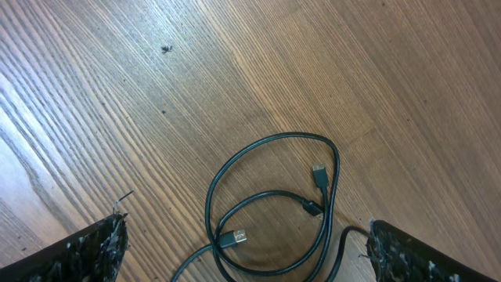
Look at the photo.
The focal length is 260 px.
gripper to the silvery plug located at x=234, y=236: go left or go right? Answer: Left
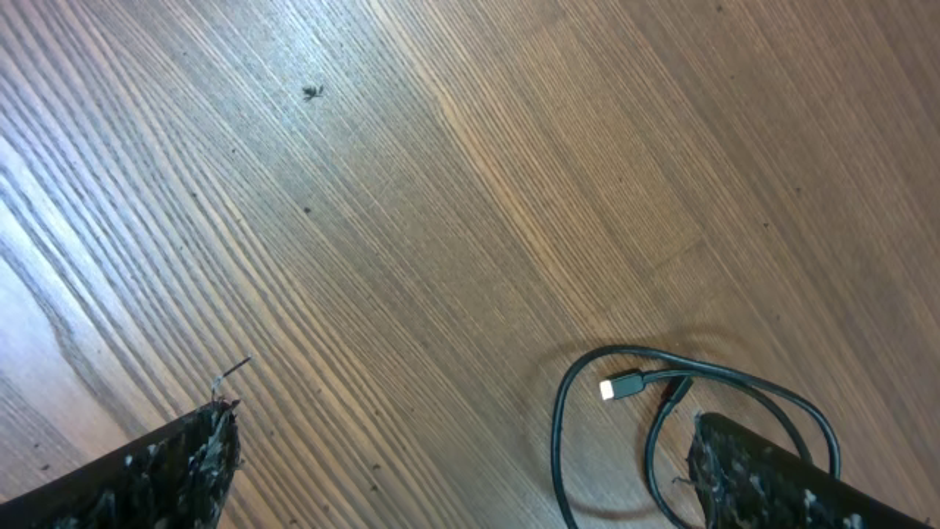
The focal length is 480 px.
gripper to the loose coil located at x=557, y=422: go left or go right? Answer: Right
